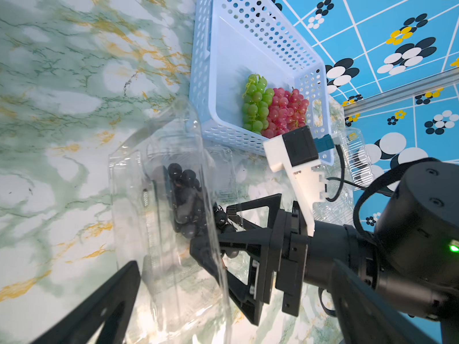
Compute the distance between the fingertips and the basket at pixel x=248, y=41. Measure in m. Roughly is fine. Tell me briefly. Answer: Distance is 0.45 m.
